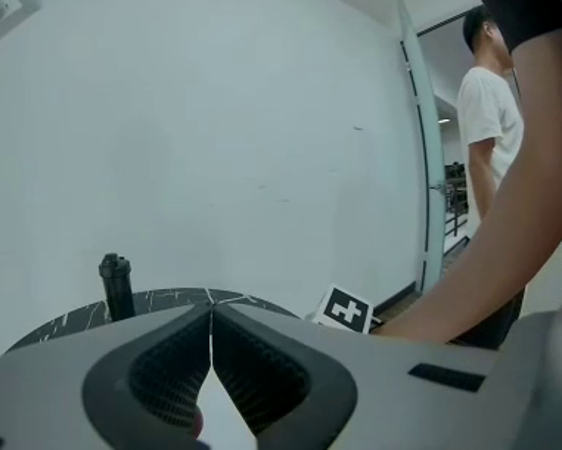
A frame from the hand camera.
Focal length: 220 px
### Would point (394,266) be farther from the viewpoint than point (165,301)?
Yes

### What's the length of the vector from point (289,78) to point (168,173)?
0.8 m

### does point (289,78) sit further than 0.8 m away from the lens
Yes

### Is point (372,196) more than 0.7 m from where the picture was taken?
Yes

### Estimate how far from the lens point (340,270) is.
1.5 m

### Which has the lower depth value, point (328,124) or point (168,173)?
Point (168,173)

